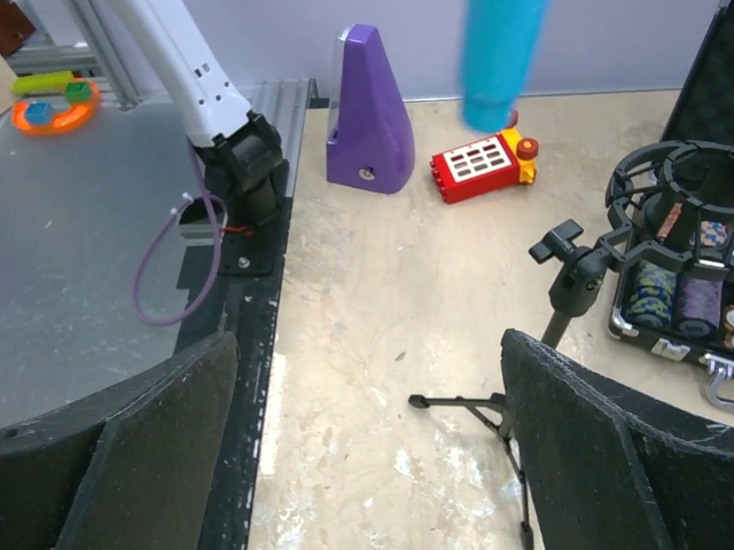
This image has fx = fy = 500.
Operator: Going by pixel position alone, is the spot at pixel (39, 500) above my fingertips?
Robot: Nope.
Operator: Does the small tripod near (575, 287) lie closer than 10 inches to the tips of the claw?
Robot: Yep.
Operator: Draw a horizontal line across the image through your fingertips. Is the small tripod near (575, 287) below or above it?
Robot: Above.
